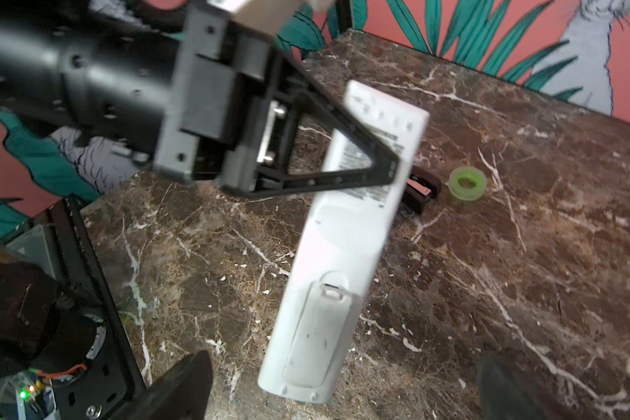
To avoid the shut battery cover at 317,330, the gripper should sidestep right.
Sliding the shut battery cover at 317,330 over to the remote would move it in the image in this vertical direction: up.
